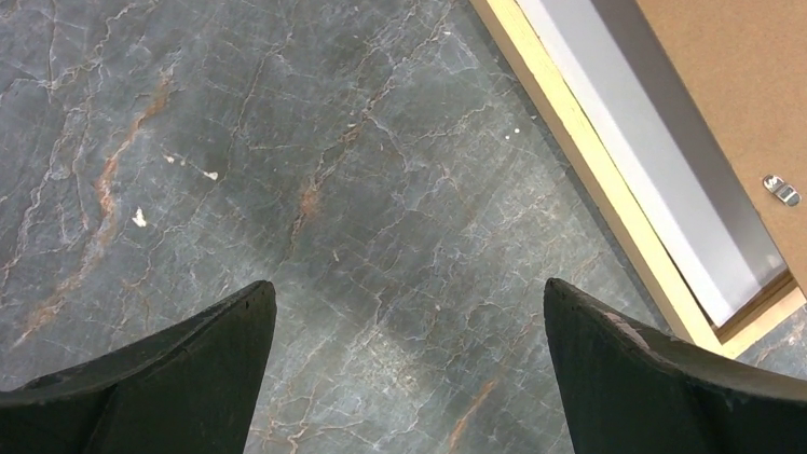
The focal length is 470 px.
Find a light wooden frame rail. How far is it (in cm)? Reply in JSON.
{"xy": [778, 301], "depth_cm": 31.4}
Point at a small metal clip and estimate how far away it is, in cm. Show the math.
Position in the image: (781, 190)
Opposite edges: (766, 177), (797, 202)
Size in the image = sqrt((797 - 766)^2 + (202 - 177)^2) = 40 px
Real size: about 2.2 cm
Depth = focal length * real size / size in the image = 470 * 2.2 / 40 = 25.9 cm
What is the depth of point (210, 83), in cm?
26.2
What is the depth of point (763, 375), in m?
0.075
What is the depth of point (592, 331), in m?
0.108
